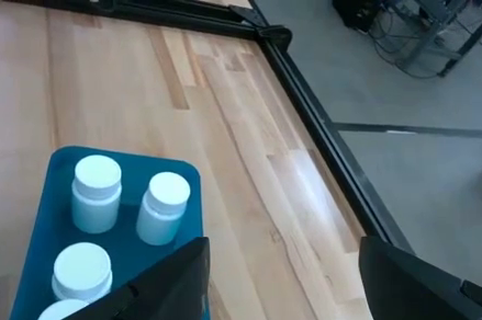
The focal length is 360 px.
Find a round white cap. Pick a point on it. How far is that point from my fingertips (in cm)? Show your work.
Where the fingertips would meet: at (292, 256), depth: about 10.9 cm
Round white cap: at (99, 173), depth: about 29.2 cm
Forward = object depth - fingertip depth = 29.2 - 10.9 = 18.3 cm
Right of the fingertips: about -14.0 cm
Down from the fingertips: about -3.7 cm
Straight-line distance = sqrt(forward^2 + right^2 + down^2) = sqrt(18.3^2 + (-14.0)^2 + (-3.7)^2) = 23.3 cm
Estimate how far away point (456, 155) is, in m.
2.56
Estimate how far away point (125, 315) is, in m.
0.06
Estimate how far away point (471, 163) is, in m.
2.57
